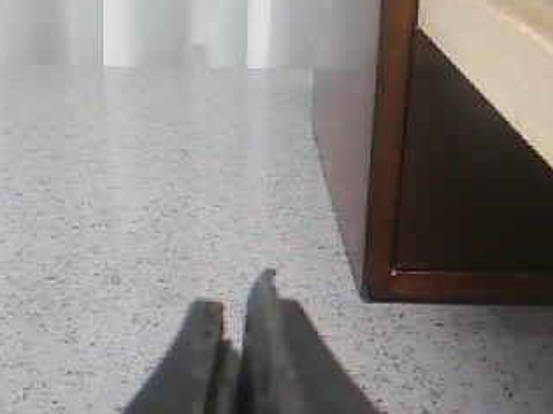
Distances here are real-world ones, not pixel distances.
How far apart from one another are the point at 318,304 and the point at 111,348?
8.7 cm

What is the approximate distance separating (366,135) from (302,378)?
257mm

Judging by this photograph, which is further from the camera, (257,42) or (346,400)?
(257,42)

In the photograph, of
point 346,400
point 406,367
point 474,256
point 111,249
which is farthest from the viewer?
point 111,249

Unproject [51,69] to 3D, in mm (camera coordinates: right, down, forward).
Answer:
(-199, -122, 752)

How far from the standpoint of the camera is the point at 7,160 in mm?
516

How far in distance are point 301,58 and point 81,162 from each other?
0.305 m

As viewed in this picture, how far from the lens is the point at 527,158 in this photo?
340 mm

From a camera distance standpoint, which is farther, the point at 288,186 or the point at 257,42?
the point at 257,42

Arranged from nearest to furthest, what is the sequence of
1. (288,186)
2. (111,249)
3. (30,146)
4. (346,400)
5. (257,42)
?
1. (346,400)
2. (111,249)
3. (288,186)
4. (30,146)
5. (257,42)

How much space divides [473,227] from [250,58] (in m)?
0.452

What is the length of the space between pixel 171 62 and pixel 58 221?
35.9cm

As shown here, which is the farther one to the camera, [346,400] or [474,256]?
[474,256]

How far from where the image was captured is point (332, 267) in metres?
0.391

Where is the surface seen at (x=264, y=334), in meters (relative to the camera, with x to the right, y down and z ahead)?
(-0.002, 0.017, 0.117)

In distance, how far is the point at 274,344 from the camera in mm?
111

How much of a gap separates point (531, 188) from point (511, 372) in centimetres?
7.5

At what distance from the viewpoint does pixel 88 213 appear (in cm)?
44.3

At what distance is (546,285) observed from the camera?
0.360m

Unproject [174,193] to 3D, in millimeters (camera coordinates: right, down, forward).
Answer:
(-56, -7, 473)

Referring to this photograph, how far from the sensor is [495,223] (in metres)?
0.350

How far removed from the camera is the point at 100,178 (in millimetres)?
494

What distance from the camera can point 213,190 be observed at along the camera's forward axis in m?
0.477
